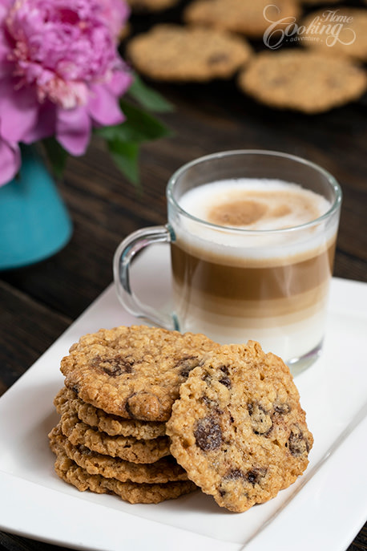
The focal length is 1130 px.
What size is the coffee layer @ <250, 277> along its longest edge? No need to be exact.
3 inches
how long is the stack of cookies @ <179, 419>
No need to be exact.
4 inches
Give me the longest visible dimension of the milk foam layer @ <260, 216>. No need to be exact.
3 inches
